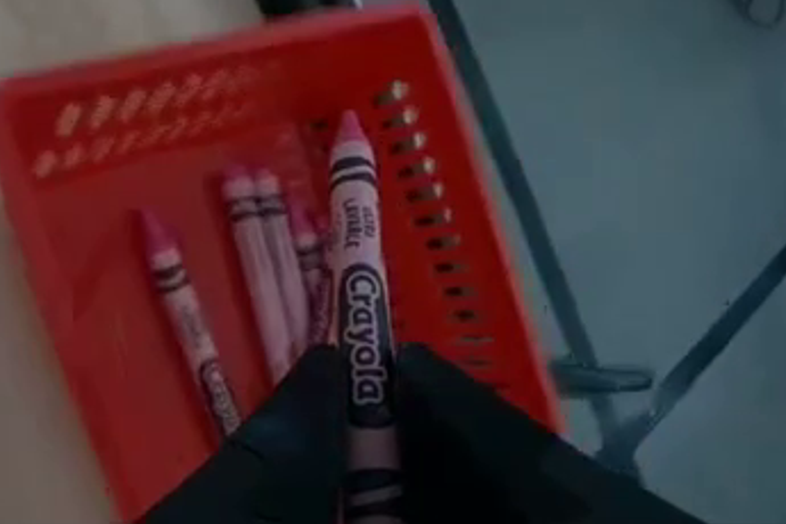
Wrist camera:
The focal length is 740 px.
Would tapping the red bin at (69, 222) from the left move it closer to the middle of the image?
1. no 2. yes
Answer: 2
Is the red bin at (69, 222)'s pixel x-coordinate less than half the image width?
1. no 2. yes
Answer: 2
